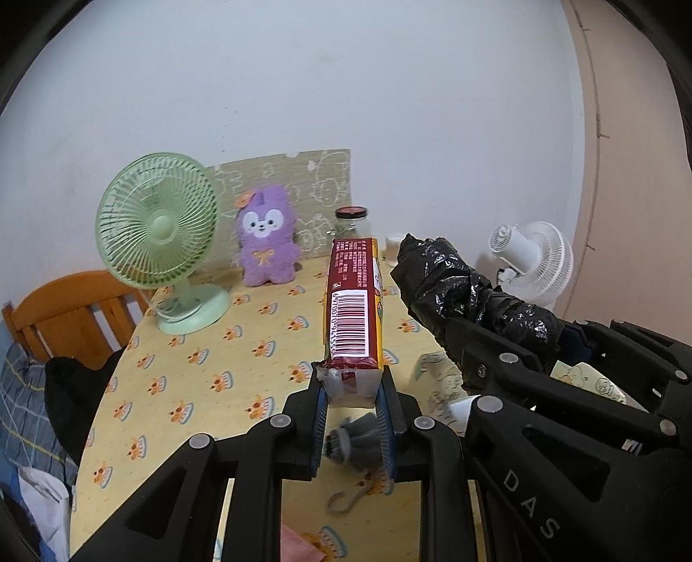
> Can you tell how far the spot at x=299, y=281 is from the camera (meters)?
0.586 m
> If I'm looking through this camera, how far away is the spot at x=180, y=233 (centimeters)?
33.3 cm
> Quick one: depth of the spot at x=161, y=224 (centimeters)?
29.9 cm
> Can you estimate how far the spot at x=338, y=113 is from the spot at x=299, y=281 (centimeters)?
41.9 cm
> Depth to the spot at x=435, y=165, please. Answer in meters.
0.640 m
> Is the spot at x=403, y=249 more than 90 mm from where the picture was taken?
yes
